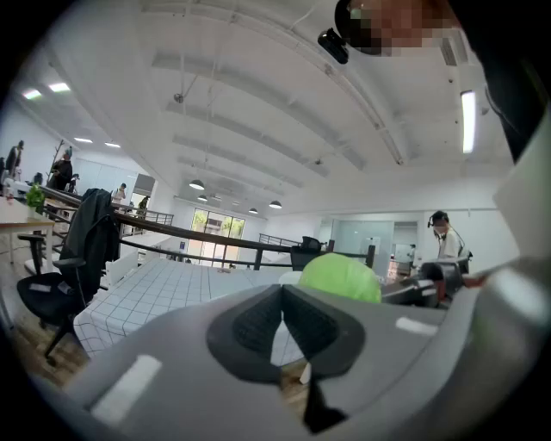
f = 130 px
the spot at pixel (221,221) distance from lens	613.7 cm
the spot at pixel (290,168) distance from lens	466.9 cm
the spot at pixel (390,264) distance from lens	386.8 cm
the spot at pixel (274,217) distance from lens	674.2 cm
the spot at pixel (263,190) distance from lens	658.9 cm
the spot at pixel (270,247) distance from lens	141.4 cm
